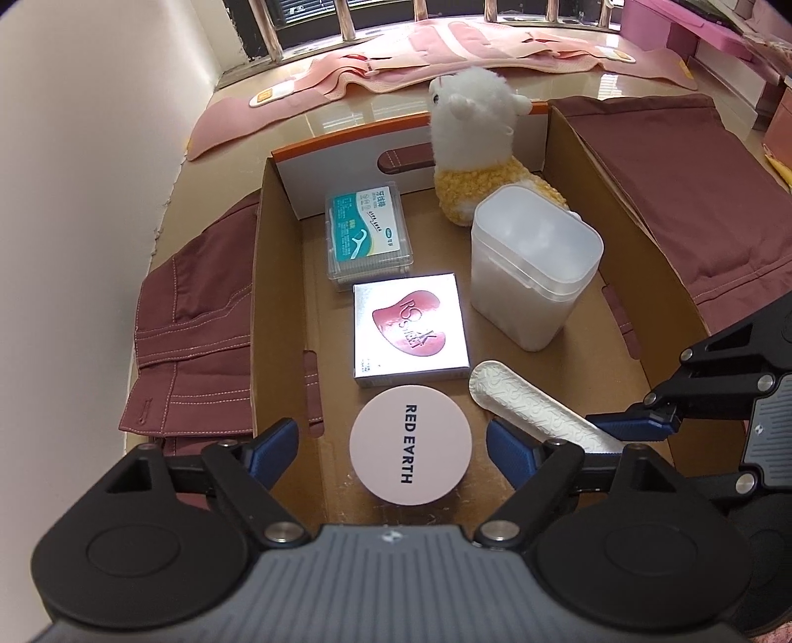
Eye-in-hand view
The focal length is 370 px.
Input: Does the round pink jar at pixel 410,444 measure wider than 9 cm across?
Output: No.
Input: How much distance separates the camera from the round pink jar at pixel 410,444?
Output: The round pink jar at pixel 410,444 sits about 15.9 cm away.
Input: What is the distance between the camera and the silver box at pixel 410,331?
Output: 22.0 cm or so.
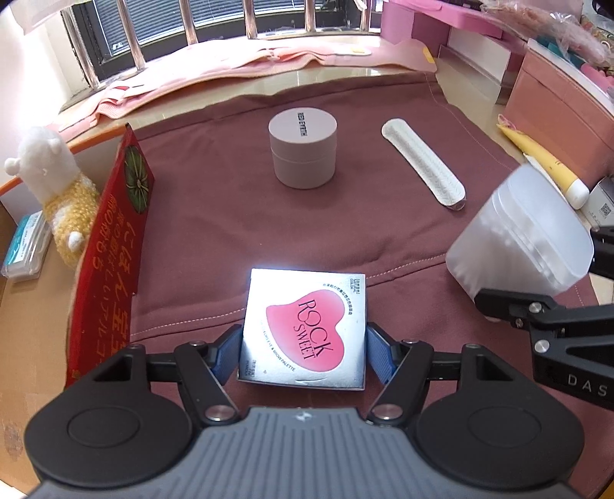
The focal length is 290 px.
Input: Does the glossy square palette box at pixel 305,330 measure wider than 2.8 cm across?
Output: Yes.
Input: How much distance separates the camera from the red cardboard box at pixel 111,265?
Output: The red cardboard box at pixel 111,265 sits about 15.8 cm away.
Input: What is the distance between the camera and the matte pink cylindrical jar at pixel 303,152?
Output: 20.8 cm or so.
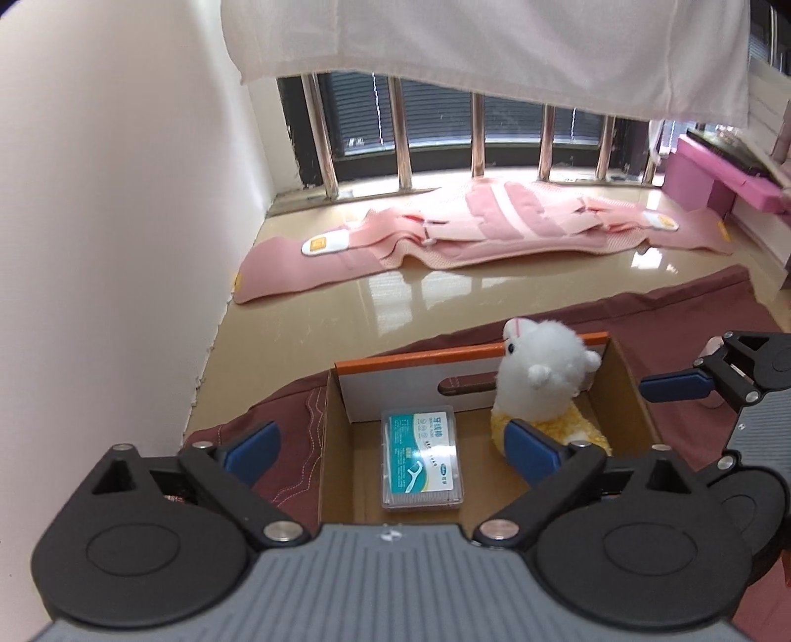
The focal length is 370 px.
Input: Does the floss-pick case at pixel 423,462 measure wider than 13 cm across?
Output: No.
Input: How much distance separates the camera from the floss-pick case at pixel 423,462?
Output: The floss-pick case at pixel 423,462 sits about 25.5 cm away.
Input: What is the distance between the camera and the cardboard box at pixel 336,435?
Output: 25.8 cm or so.
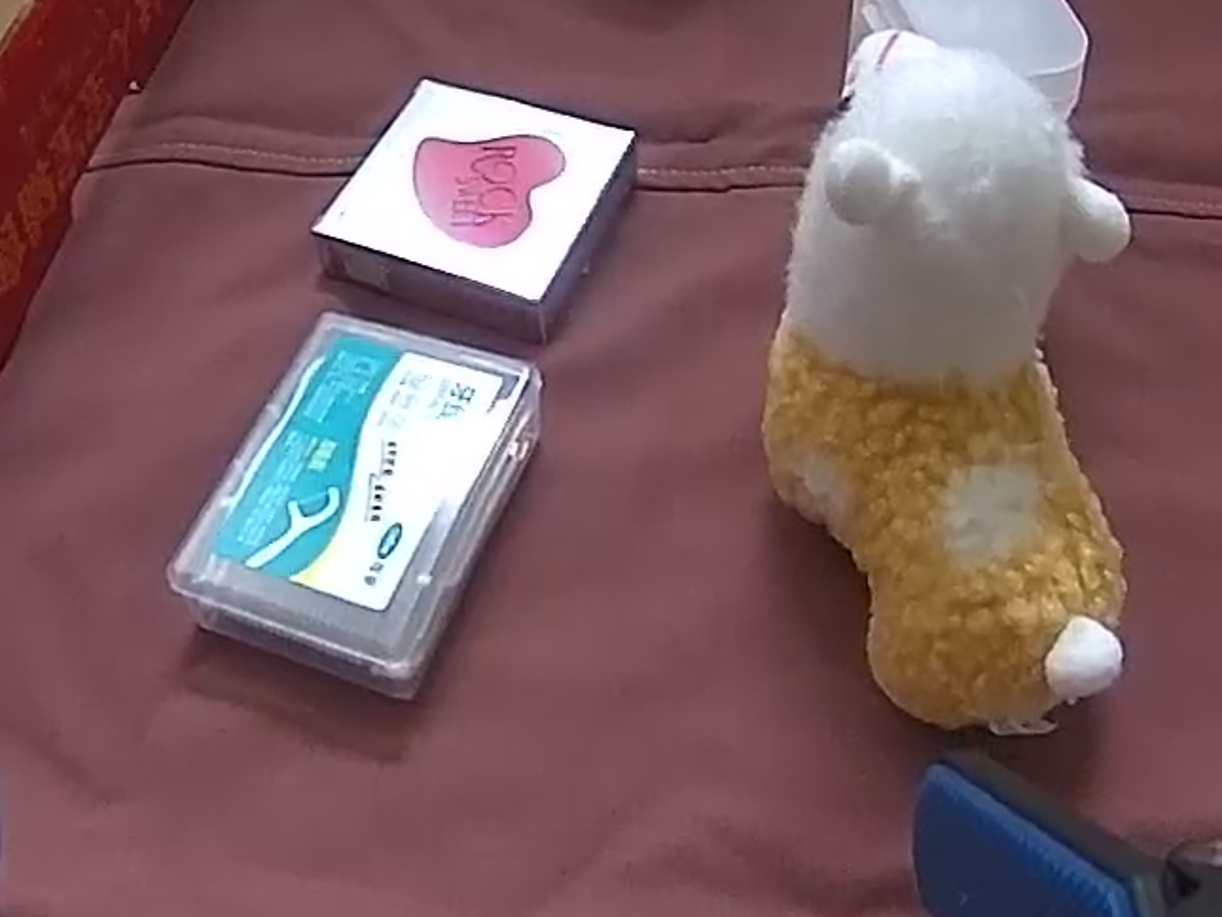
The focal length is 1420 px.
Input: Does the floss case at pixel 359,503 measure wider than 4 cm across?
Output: Yes.
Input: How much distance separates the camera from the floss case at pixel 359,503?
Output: The floss case at pixel 359,503 sits about 31.2 cm away.
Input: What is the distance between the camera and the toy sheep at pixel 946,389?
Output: 27.0 cm or so.
